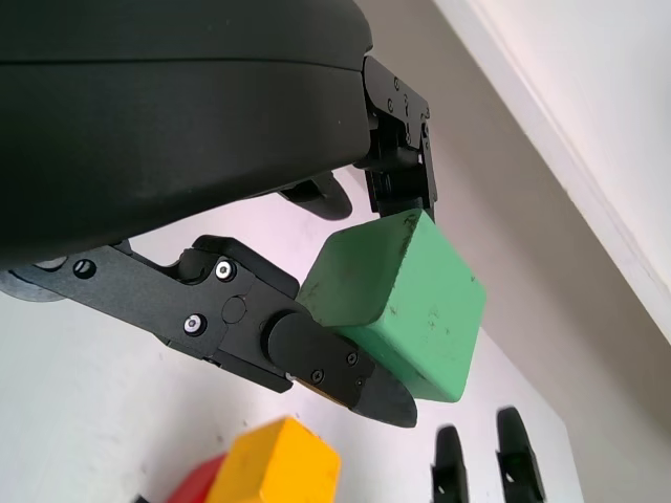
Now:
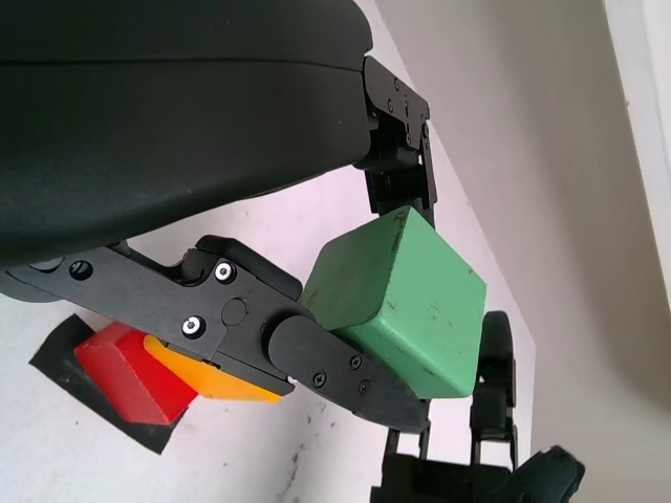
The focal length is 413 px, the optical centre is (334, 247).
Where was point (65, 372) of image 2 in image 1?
out of view
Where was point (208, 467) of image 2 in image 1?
out of view
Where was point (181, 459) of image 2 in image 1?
out of view
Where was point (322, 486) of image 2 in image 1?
out of view
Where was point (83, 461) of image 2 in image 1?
out of view
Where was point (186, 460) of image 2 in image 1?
out of view
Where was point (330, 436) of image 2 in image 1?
out of view
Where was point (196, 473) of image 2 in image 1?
out of view
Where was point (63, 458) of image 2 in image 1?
out of view
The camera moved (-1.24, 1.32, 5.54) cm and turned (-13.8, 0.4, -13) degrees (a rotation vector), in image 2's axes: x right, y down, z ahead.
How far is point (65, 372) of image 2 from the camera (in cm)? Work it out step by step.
In image 1: out of view, so can't triangulate
Depth by eye ≈ 20.4 cm
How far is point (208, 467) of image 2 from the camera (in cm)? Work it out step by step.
In image 1: out of view, so can't triangulate
Depth by eye ≈ 26.5 cm
